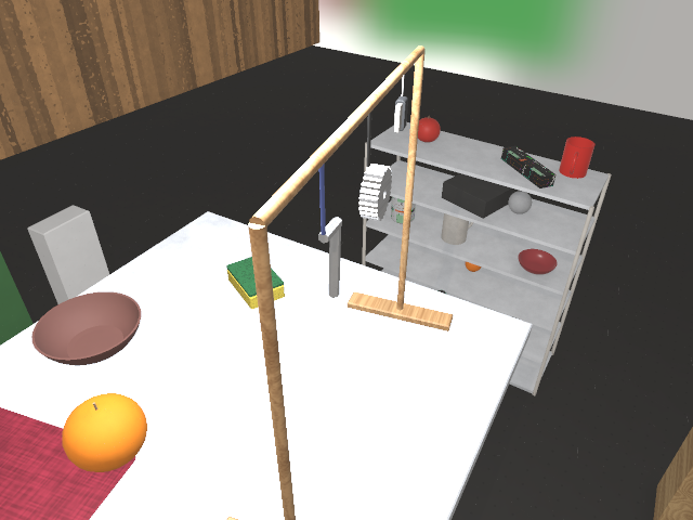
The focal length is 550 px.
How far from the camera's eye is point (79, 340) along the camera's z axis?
0.790 m

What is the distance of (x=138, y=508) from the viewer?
594 millimetres

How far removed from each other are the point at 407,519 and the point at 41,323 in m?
0.545

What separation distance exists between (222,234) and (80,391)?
1.240 feet

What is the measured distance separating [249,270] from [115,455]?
351 millimetres

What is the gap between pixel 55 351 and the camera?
76.0 centimetres

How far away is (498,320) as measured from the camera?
825mm

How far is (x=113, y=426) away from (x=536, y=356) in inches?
58.88

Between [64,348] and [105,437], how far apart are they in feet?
0.783

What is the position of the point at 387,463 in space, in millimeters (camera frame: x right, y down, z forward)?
(48, 235, 631)

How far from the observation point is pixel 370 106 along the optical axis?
0.457m

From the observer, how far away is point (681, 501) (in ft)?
4.496

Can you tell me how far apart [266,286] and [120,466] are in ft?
1.310

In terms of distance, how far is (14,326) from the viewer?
82.07 inches

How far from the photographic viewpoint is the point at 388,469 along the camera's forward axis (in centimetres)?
62.4

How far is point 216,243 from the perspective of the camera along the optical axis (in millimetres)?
990

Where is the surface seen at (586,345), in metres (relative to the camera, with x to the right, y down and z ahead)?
(0.930, 0.329, 2.058)

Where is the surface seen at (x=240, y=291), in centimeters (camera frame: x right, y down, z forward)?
(-16.2, 4.9, 86.2)
